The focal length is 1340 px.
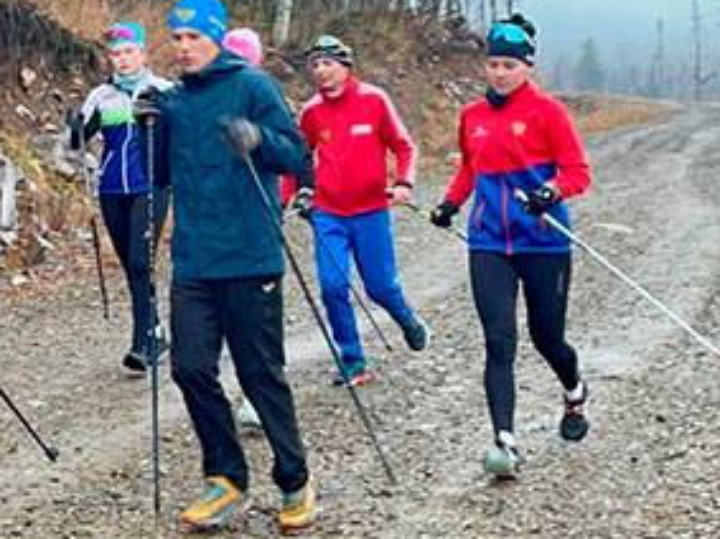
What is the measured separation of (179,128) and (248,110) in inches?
12.3

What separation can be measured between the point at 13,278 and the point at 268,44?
16399 millimetres

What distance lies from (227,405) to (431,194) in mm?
14618

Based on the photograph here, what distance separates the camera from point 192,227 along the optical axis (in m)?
5.64

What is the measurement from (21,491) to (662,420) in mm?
3545

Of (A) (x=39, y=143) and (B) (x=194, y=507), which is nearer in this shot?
(B) (x=194, y=507)

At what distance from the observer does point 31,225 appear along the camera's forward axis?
44.0 feet

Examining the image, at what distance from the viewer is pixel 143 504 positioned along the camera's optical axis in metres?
6.08

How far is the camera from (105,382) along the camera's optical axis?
8508 millimetres

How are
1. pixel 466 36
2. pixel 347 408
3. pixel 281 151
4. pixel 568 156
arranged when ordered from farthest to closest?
pixel 466 36
pixel 347 408
pixel 568 156
pixel 281 151

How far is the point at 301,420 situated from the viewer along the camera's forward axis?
25.2 ft

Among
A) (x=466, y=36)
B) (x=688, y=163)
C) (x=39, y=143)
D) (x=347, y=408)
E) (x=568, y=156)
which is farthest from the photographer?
(x=466, y=36)

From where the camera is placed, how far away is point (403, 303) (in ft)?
29.4

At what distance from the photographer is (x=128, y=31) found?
7.93 m

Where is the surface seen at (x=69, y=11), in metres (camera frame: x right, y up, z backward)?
(-4.12, 3.72, -18.87)

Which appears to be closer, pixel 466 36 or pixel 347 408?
pixel 347 408

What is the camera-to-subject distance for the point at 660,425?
303 inches

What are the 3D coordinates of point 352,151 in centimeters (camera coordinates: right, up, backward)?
(-6, 74, -856)

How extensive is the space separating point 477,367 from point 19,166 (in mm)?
7014

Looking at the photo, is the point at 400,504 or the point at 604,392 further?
the point at 604,392

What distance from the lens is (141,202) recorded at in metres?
8.23

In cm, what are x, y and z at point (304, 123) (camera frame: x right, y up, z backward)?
(-36, 93, -869)

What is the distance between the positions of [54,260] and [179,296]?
7.81 meters
